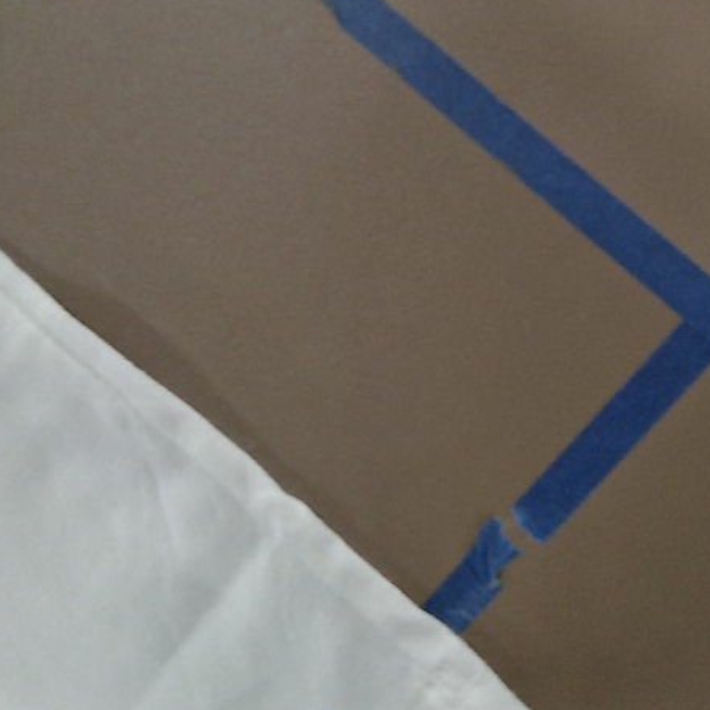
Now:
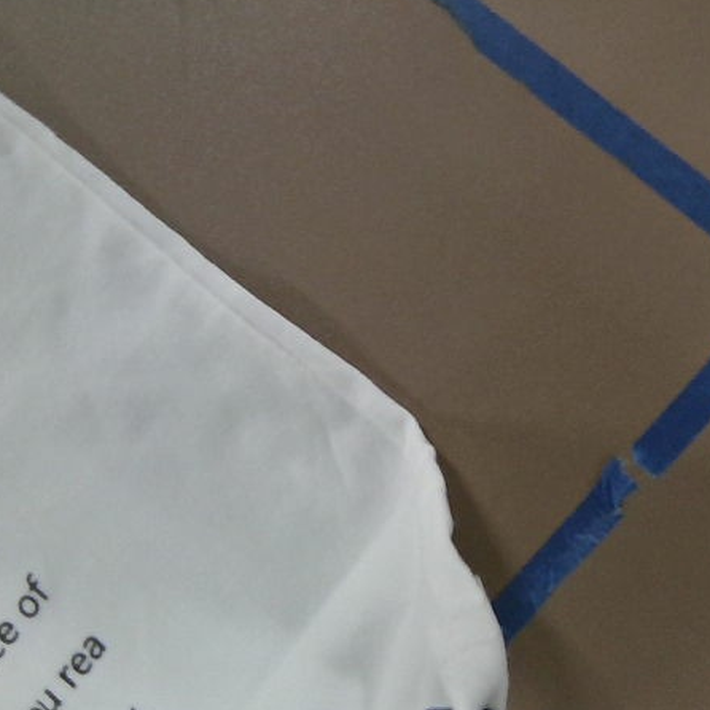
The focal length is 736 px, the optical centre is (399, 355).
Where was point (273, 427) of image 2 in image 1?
[90, 472]
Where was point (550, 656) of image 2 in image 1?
out of view
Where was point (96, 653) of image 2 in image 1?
out of view
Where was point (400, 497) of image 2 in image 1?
[238, 560]
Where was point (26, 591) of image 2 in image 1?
out of view
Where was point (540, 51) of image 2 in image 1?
[415, 31]
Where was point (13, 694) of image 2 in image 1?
out of view
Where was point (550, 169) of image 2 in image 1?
[424, 171]
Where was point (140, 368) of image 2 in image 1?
out of view
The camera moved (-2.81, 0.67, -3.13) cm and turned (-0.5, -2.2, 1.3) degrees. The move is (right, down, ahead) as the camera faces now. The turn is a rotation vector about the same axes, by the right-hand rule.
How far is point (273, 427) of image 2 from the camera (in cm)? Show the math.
In image 1: (90, 472)
Lens distortion: small
Without the rotation = (90, 472) rotated by (0.5, 2.2, -1.3) degrees = (126, 470)
Parallax in x = 126 - 273 = -147 px
Pixels from centre = 126 - 399 = -273 px
Depth = (focal length * move right - pixels from centre * move ahead) / parallax = (736 * (-2.81) - (-273) * (-3.13)) / (-147) = (-2068.16 - 854.49) / (-147) = -2922.65 / (-147) = 19.9 cm
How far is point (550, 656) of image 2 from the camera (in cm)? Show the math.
In image 1: out of view, so can't triangulate
Depth ~ 19.0 cm
